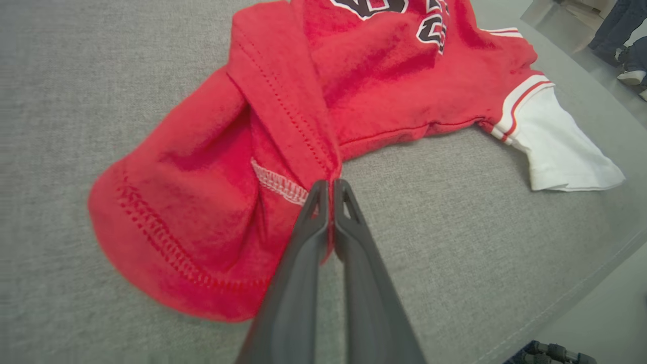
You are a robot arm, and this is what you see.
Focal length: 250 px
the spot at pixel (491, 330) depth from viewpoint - 13 centimetres
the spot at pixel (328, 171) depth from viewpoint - 11 centimetres
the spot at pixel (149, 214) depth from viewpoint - 10 centimetres
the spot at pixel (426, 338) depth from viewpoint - 12 centimetres
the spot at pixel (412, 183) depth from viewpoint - 15 centimetres
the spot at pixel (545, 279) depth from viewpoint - 16 centimetres
